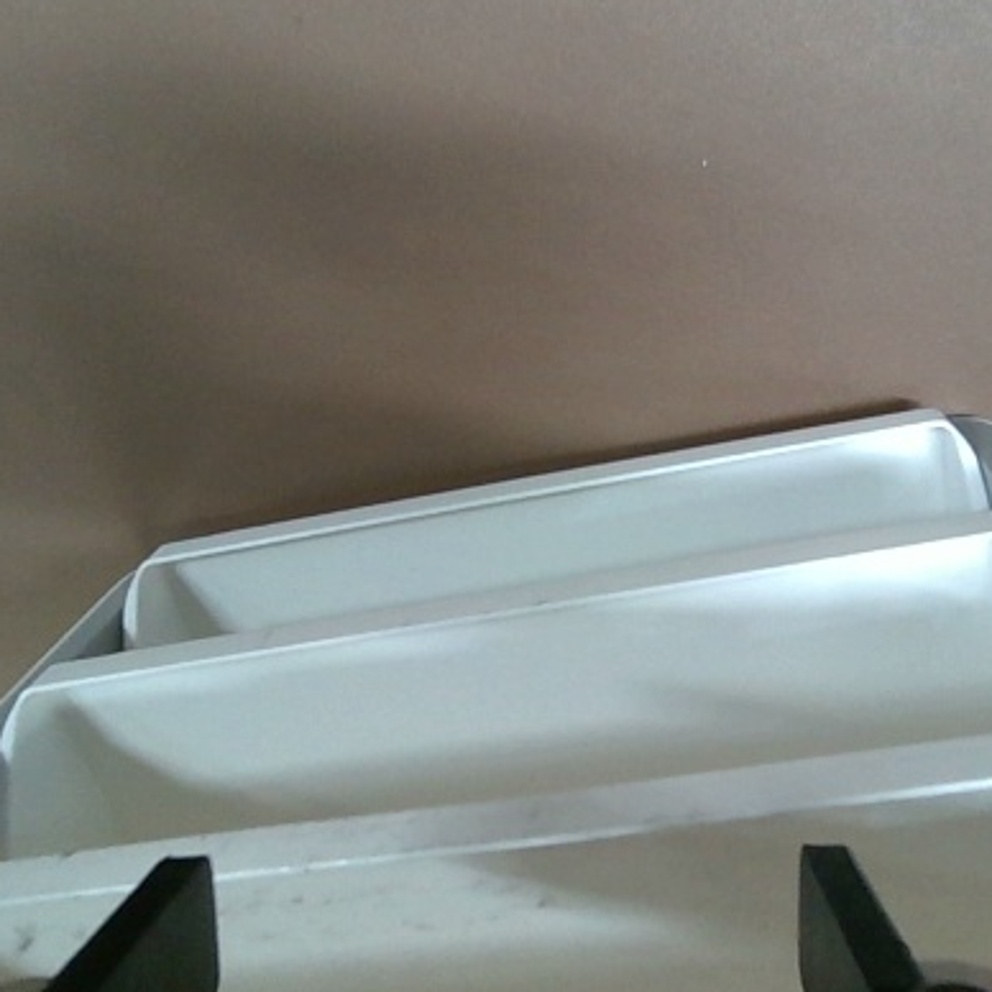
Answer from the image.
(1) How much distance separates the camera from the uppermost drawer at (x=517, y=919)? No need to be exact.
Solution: approximately 7 inches
